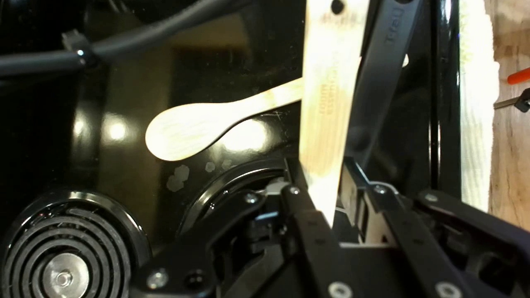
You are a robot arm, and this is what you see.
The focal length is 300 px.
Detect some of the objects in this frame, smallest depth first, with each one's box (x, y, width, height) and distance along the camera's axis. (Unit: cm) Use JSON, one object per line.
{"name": "electric stove burner", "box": [178, 158, 108, 76], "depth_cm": 32.9}
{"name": "electric stove burner", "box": [2, 191, 148, 107], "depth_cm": 33.5}
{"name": "wooden spoon", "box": [145, 78, 158, 83], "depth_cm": 33.7}
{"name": "white towel", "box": [460, 0, 39, 212], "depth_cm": 37.3}

